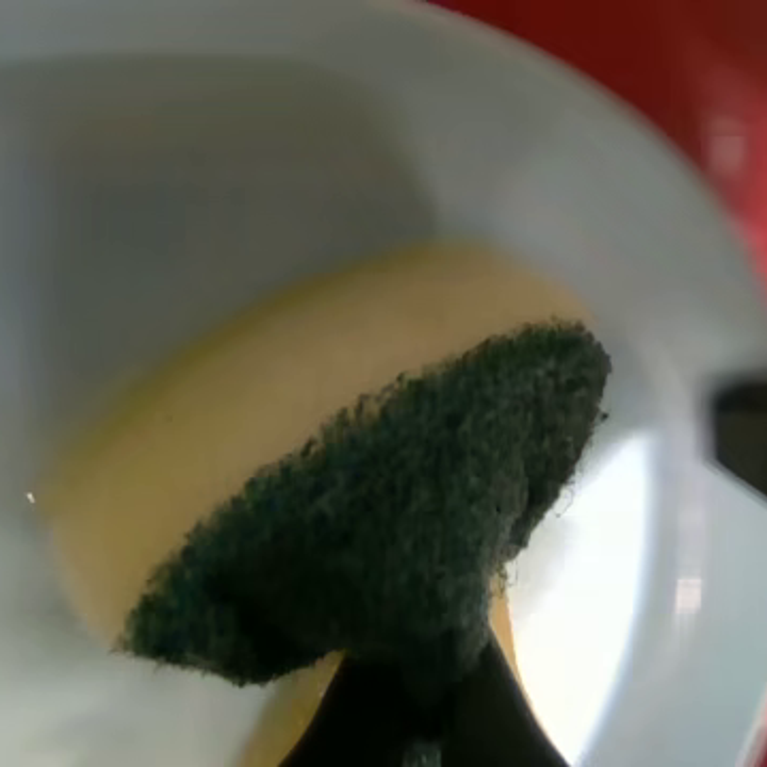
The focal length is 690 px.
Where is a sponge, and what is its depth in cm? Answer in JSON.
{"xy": [303, 499], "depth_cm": 7.5}
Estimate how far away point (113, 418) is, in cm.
8.1
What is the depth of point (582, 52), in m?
0.096
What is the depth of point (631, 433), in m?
0.116
